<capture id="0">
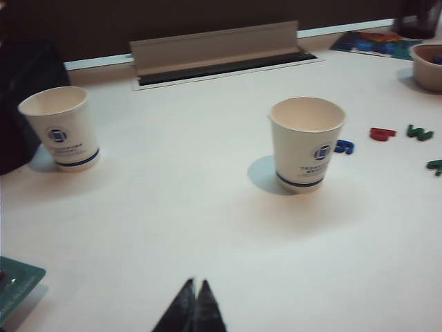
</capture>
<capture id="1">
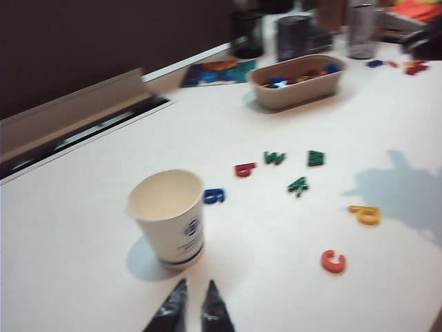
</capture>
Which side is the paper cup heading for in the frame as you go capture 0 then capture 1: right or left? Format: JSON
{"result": "left"}
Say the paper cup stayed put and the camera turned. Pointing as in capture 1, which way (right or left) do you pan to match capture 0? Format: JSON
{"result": "left"}
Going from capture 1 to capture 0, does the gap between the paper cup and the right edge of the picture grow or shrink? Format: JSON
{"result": "shrink"}
